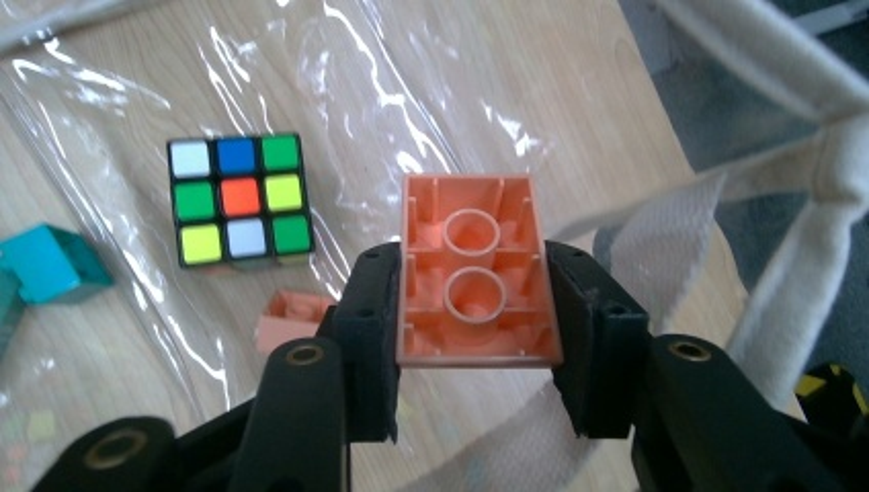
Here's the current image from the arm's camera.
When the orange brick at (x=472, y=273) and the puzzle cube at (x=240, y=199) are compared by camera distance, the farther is the puzzle cube.
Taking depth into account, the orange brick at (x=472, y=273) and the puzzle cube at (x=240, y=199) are 13.6 centimeters apart.
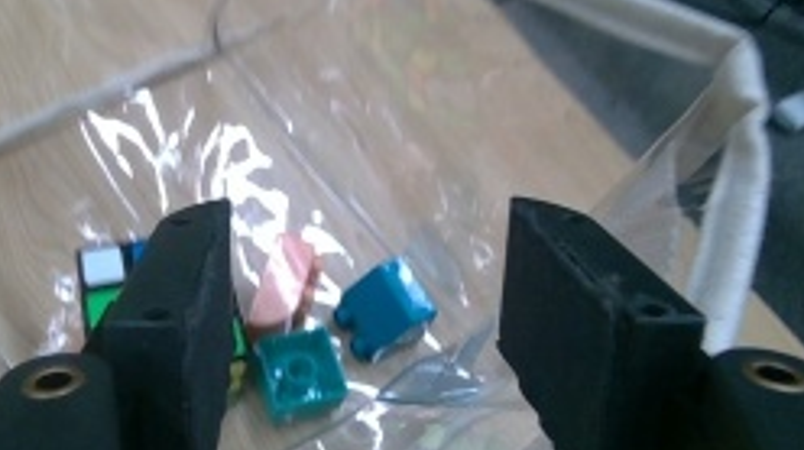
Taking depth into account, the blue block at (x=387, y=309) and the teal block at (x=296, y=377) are 4.9 centimeters apart.
